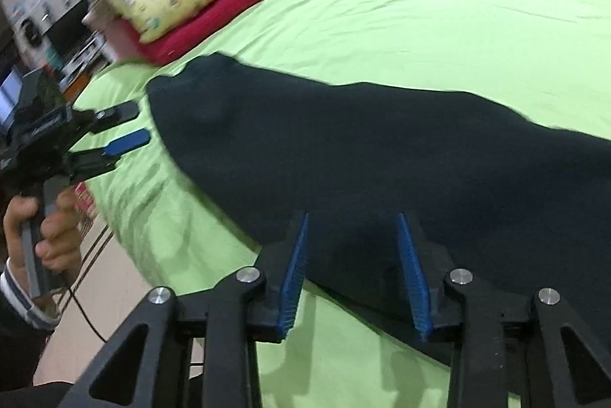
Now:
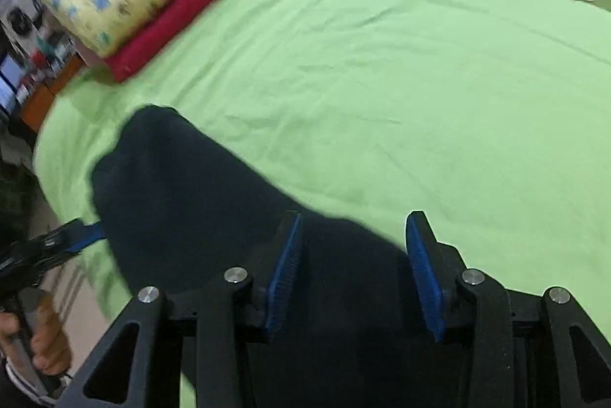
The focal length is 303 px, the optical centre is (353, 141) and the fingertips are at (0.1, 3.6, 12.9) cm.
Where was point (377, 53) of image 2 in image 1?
[387, 21]
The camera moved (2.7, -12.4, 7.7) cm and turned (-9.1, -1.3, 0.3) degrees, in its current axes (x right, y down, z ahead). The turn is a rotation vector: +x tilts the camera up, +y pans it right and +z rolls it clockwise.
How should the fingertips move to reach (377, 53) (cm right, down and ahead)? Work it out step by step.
In image 1: (387, 21)
Lens distortion: too large to triangulate
Depth by eye ≈ 23.6 cm
Right of the camera ≈ 1.9 cm
Down from the camera ≈ -7.1 cm
From the fingertips = (right, down, depth) − fingertips = (1.9, -7.1, 23.6) − (0.1, 3.6, 12.9) = (1.8, -10.7, 10.7) cm
If I closed now, would that point be between the fingertips? no
